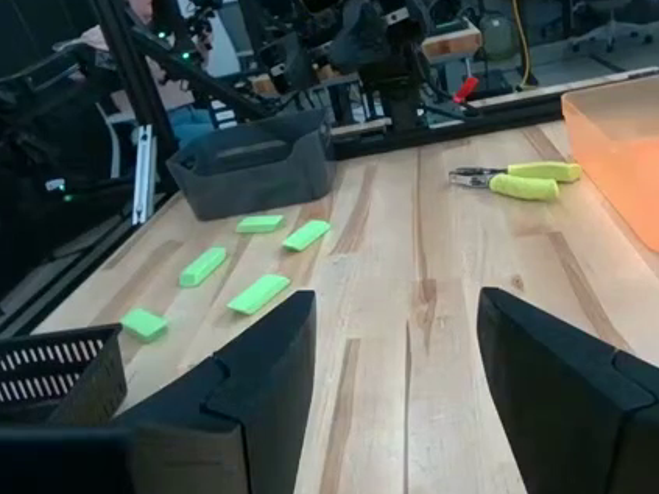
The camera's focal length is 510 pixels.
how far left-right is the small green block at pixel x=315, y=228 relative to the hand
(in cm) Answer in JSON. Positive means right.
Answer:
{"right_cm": -6.0}
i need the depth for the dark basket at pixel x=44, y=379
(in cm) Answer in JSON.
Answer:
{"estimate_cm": 36.7}
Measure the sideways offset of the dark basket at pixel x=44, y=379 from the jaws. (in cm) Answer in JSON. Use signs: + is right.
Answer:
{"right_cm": -24.1}
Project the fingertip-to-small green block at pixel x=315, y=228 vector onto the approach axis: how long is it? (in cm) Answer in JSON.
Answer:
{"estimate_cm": 41.8}
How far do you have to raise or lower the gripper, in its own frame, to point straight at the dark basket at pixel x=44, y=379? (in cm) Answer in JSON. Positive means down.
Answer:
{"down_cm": 17.2}
